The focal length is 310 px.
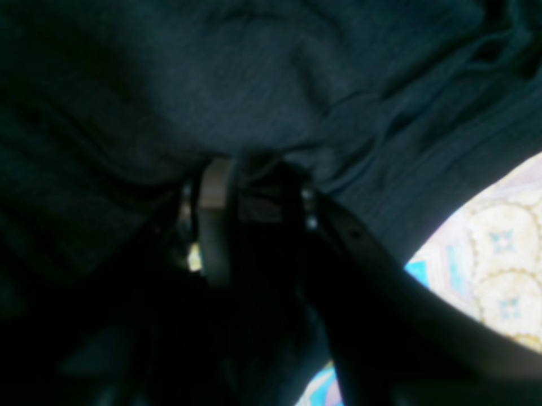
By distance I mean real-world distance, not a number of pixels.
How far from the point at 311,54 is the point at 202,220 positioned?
6.4 centimetres

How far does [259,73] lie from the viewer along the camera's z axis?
0.334ft

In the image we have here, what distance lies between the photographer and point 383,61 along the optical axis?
0.106m

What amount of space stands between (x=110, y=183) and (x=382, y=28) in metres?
0.105

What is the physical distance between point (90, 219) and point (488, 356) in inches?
4.24

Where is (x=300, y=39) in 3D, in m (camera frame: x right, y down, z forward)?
(0.009, -0.053, 0.101)

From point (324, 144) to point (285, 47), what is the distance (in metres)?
0.034

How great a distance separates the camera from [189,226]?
89mm

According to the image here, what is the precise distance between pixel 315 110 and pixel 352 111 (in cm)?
1.2

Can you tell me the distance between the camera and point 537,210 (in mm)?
124

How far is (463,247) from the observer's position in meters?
0.122

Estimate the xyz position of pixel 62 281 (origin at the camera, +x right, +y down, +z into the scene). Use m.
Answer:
(-0.071, 0.027, 0.100)

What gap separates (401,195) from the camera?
0.111 meters

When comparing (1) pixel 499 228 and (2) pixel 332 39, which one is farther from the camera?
(1) pixel 499 228

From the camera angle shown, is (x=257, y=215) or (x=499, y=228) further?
(x=499, y=228)

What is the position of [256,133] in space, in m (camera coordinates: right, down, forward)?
(-0.005, -0.024, 0.104)

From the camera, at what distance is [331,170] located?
106 mm

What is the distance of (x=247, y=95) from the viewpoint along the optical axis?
0.102m

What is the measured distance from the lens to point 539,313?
0.425 feet

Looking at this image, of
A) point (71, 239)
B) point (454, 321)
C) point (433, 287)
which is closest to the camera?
point (454, 321)

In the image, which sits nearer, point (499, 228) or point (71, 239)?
point (71, 239)

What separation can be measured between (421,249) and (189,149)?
0.295 ft

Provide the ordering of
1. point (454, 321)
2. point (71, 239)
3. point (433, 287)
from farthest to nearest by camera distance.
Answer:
point (433, 287), point (71, 239), point (454, 321)
